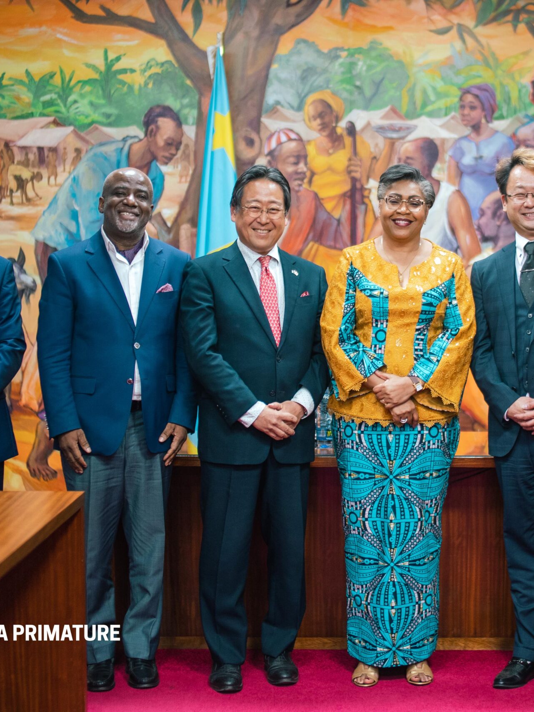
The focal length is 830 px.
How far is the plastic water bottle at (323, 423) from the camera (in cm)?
339.6
